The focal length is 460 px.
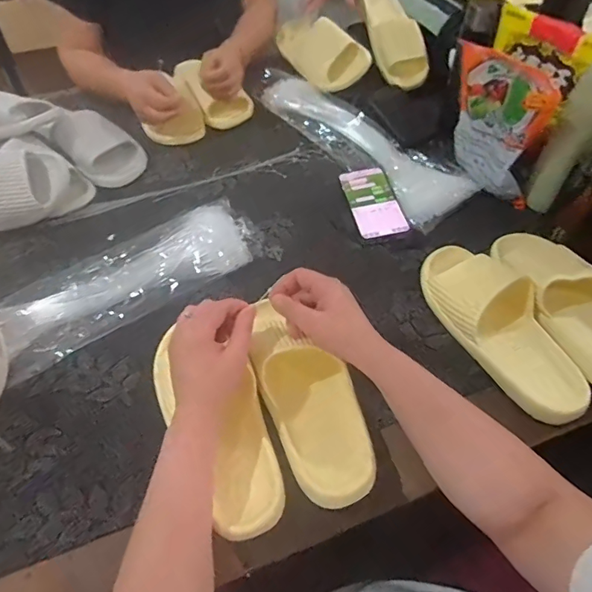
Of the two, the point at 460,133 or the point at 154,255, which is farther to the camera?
the point at 460,133

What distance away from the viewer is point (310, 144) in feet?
2.680

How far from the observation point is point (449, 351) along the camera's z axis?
549 mm

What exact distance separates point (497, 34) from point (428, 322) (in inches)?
17.67

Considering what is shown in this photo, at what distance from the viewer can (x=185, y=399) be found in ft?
1.412

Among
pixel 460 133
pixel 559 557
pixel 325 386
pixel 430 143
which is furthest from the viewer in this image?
pixel 430 143

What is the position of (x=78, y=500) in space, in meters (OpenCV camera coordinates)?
(-0.217, 0.203, 0.461)

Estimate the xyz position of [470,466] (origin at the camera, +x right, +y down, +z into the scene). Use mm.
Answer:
(158, 155, 420)

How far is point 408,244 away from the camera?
26.19 inches

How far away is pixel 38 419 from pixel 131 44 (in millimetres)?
830

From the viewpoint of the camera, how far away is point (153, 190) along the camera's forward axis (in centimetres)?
76.2

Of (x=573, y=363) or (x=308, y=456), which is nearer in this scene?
(x=308, y=456)

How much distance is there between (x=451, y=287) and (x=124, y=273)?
0.422 metres

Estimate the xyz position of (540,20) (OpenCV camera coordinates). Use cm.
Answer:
(32.9, -37.0, 62.3)

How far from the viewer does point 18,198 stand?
2.179 feet

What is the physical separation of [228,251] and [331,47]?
51.8 centimetres

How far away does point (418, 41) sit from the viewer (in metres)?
0.904

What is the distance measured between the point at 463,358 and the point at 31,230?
0.652 meters

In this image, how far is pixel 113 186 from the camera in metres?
0.767

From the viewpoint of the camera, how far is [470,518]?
1.426 feet

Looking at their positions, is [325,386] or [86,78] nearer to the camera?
[325,386]

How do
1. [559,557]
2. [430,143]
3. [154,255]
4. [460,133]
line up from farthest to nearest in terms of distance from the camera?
[430,143] > [460,133] > [154,255] > [559,557]

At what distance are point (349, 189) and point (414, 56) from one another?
14.01 inches
